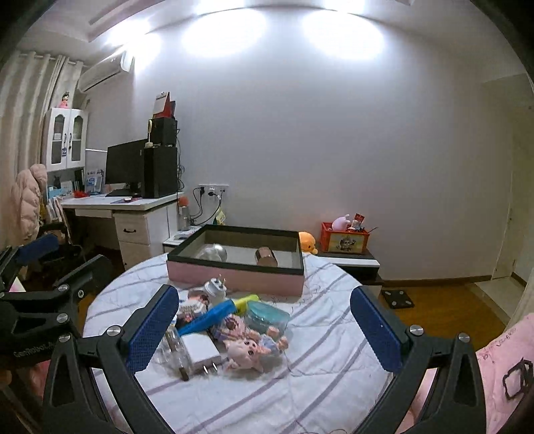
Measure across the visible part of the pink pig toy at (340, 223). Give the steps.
True size ≈ 14.5 cm
Edges: (331, 227), (351, 220)
Apparent size = √((351 - 331)² + (227 - 220)²) = 21 px
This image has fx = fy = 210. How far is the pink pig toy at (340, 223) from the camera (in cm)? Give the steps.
Distance = focal length × true size / apparent size = 210 × 14.5 / 21 = 145.0 cm
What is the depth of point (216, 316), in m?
0.252
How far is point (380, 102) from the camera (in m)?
1.196
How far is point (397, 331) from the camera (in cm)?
6.2
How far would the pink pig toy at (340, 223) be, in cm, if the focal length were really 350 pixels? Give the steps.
Distance = focal length × true size / apparent size = 350 × 14.5 / 21 = 241.7 cm
